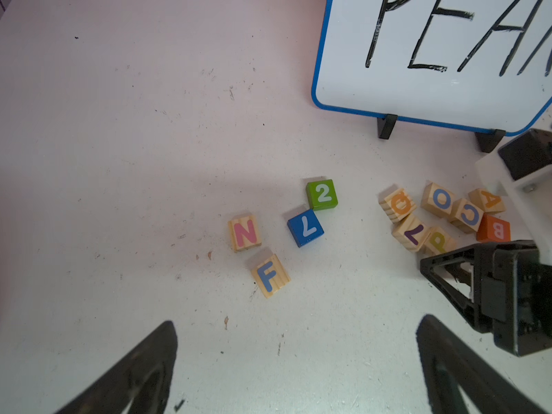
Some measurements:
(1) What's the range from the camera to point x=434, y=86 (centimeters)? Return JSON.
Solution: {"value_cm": 26.6}
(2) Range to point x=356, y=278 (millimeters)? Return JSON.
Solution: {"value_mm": 247}
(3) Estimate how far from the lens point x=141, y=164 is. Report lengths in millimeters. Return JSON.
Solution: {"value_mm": 269}
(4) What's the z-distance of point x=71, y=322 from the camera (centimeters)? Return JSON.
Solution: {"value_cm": 21.9}
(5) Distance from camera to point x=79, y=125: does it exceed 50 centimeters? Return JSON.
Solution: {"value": false}
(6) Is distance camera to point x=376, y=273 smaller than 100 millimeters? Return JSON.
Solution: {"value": false}
